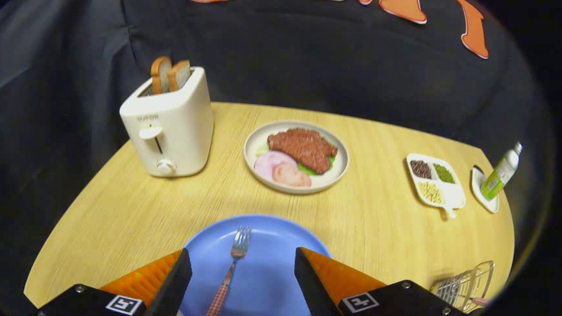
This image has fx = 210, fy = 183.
1. how far is it the blue plate at (x=263, y=294) to the fork at (x=226, y=281)
Use millimeters. Just the number.
53
2. If I'm looking through this camera, how far away is the fork at (x=226, y=281), in millimeters? Just the number.
214
3. How distant is the point at (x=129, y=104) from the point at (x=371, y=237), in millimeters? Just the number.
453
